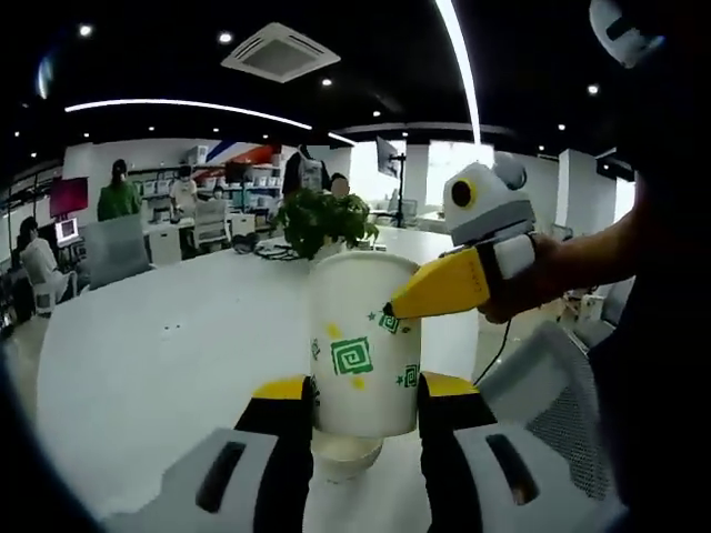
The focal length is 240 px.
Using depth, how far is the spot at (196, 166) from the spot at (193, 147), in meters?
Around 0.50 metres.
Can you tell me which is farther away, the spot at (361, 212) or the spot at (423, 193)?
The spot at (423, 193).
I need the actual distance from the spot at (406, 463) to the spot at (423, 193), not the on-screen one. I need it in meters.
Around 5.76 metres.
